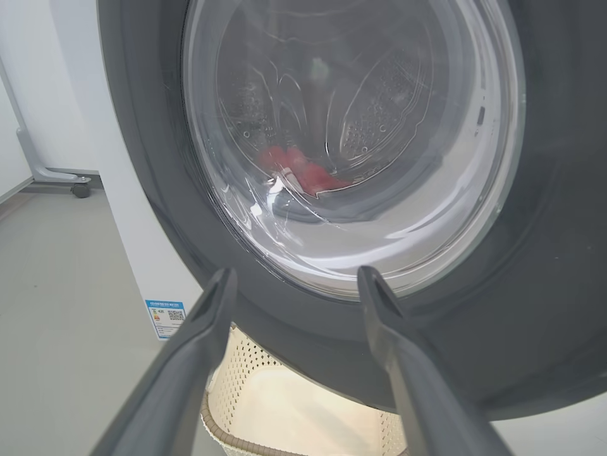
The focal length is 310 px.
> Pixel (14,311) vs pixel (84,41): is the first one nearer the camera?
no
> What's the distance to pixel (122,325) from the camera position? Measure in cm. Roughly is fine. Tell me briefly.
Approximately 54 cm.
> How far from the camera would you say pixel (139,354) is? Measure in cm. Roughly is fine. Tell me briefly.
About 51 cm from the camera.
